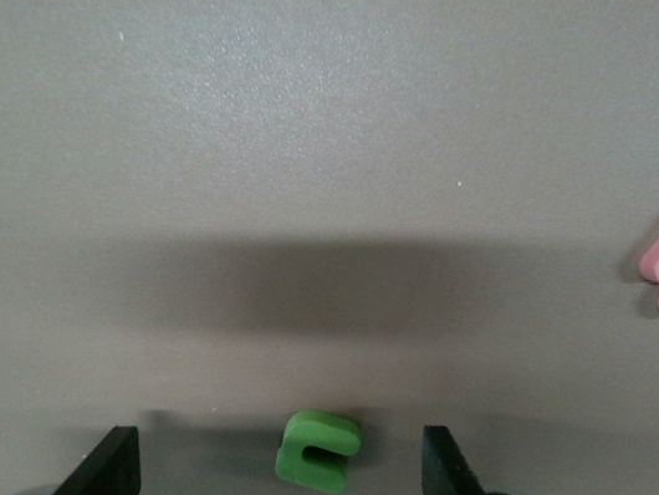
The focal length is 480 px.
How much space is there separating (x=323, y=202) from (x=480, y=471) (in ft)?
0.351

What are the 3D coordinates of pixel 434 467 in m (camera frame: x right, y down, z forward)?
(0.029, 0.060, 0.132)

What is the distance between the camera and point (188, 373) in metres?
0.157

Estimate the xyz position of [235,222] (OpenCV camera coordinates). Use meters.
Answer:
(-0.029, -0.008, 0.150)

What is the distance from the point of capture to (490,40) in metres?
0.144

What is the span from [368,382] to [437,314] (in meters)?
0.032

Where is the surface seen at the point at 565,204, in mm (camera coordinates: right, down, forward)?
(73, -13, 152)

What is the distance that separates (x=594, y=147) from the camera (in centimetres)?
15.0

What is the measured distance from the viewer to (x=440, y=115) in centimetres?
14.7

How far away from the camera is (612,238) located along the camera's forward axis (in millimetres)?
154

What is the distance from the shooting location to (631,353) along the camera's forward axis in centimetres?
16.0

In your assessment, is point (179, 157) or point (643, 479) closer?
point (179, 157)

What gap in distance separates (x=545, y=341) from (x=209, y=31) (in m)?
0.143

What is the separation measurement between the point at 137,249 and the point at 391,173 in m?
0.083

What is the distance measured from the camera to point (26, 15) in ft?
0.458

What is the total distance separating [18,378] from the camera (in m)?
0.156

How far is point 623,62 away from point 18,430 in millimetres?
227

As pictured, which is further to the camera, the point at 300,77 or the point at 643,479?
the point at 643,479

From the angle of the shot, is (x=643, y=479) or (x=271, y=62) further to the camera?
(x=643, y=479)

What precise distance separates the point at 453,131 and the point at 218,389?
0.112 meters

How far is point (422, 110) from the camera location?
14.7 cm
